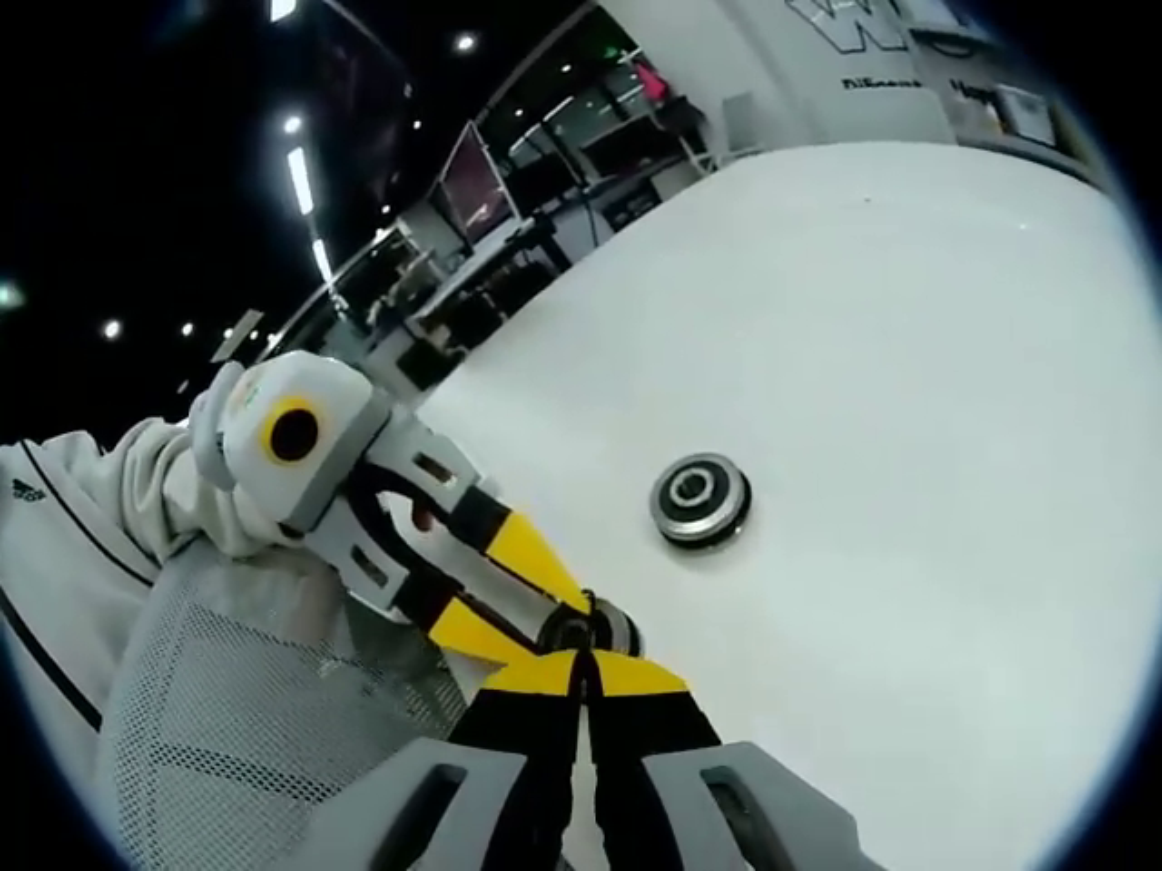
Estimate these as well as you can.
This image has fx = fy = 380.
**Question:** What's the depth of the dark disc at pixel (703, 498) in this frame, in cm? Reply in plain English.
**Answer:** The z-distance from the camera to the dark disc at pixel (703, 498) is 14.8 centimetres.

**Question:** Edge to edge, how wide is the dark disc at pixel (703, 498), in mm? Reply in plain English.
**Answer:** In reality, the dark disc at pixel (703, 498) is 41 millimetres wide.

